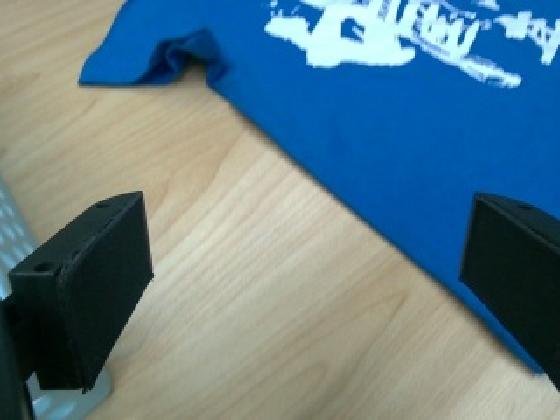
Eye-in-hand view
### If I'm looking through this camera, how far away is the spot at pixel (23,147), in cm?
Roughly 24.2 cm from the viewpoint.

### Depth to the spot at pixel (189,371), please. Measure in cm.
I'd estimate 16.0 cm.

### How far off is the spot at pixel (95,349) from whoever took this picture, in cm?
Somewhere near 7.3 cm.

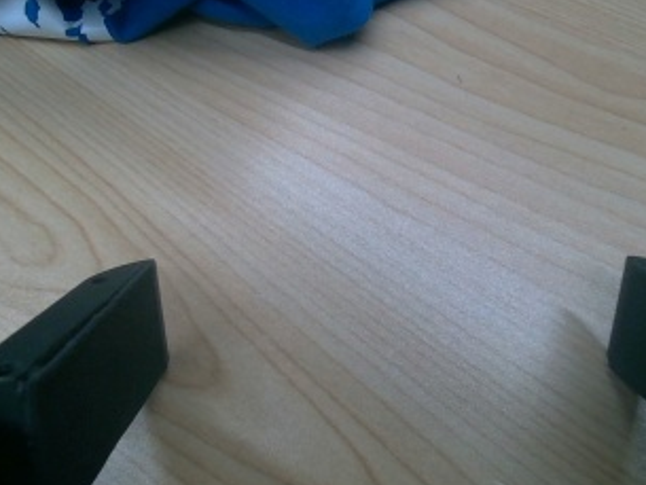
### If I'm looking through this camera, how far away is the spot at pixel (378,172), in cm?
Roughly 12.0 cm from the viewpoint.

### Depth to the spot at pixel (454,28), please. Measure in cm.
I'd estimate 14.4 cm.

### How far off is the spot at pixel (452,344) from whoever took this picture, in cm?
Somewhere near 10.0 cm.

